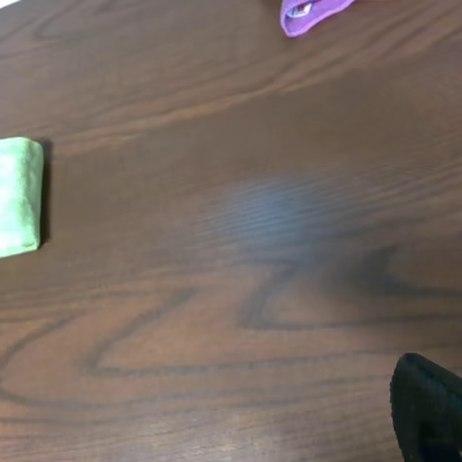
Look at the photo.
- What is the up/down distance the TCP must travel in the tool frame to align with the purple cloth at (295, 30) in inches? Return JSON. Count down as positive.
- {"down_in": -3.2}
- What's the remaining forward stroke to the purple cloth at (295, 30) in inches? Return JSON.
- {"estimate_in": 16.1}
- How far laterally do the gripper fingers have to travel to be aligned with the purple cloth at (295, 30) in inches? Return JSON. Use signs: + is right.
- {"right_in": 4.3}
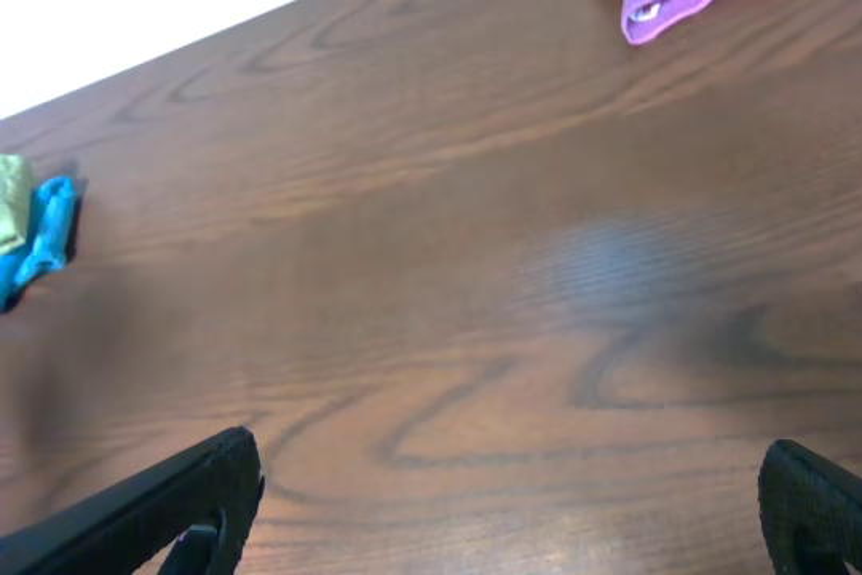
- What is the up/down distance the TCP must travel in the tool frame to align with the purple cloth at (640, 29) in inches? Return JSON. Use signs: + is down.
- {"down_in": -3.4}
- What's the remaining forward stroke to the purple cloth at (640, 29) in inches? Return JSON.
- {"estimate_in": 16.1}
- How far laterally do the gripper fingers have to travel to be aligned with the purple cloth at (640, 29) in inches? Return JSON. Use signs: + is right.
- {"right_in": 4.3}
